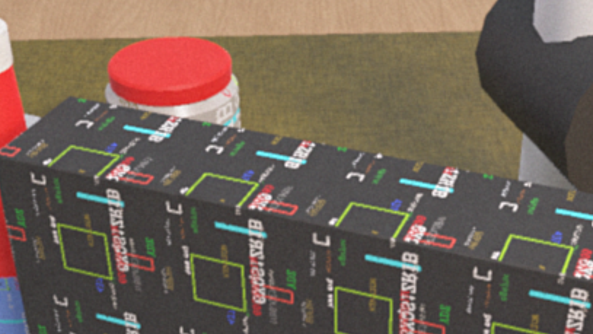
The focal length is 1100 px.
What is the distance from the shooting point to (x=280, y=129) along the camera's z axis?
2.974 ft

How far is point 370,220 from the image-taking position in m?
0.429

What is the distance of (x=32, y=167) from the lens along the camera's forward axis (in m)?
0.476

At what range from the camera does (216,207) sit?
17.55 inches

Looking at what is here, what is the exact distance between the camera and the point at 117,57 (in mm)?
761
